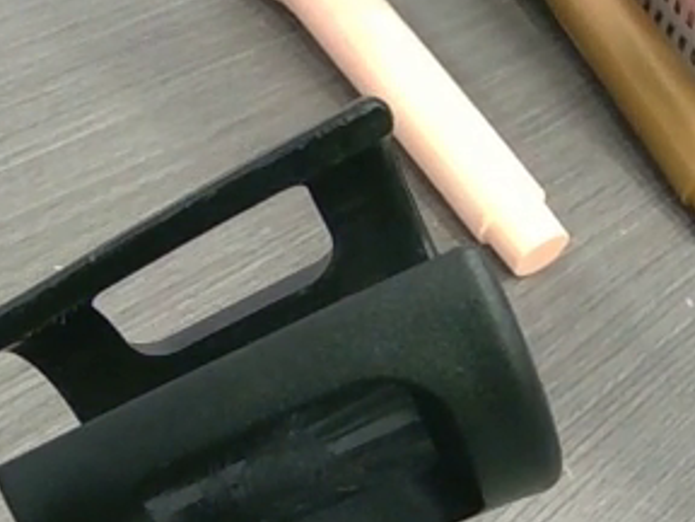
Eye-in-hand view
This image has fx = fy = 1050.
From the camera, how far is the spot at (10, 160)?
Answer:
39.6 centimeters.
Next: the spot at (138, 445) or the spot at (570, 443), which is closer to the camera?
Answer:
The spot at (138, 445).
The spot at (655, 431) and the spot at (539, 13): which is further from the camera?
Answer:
The spot at (539, 13).
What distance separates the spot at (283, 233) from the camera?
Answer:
40.6 centimeters.
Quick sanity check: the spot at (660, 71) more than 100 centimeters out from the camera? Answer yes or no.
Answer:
No.
